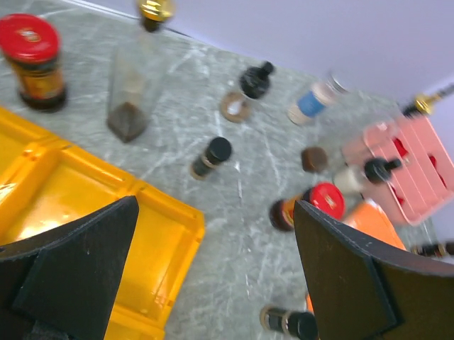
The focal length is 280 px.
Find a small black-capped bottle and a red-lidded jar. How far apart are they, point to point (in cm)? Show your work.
Small black-capped bottle: pixel (218, 151), depth ≈ 42.1 cm
Red-lidded jar: pixel (30, 44), depth ≈ 32.6 cm
Gap in the image plane ≈ 25.1 cm
Depth gap = 42.1 − 32.6 = 9.5 cm
Total distance = √(gap in the image plane² + depth gap²) = √(25.1² + 9.5²) = 26.8 cm
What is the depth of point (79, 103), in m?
0.463
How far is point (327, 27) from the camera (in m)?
0.608
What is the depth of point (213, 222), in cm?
49.4
